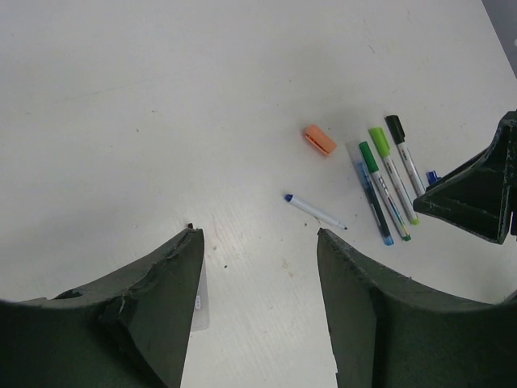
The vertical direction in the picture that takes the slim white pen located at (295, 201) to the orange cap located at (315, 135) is up.
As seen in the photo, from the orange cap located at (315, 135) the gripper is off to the left.
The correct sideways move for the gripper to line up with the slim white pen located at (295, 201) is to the right.
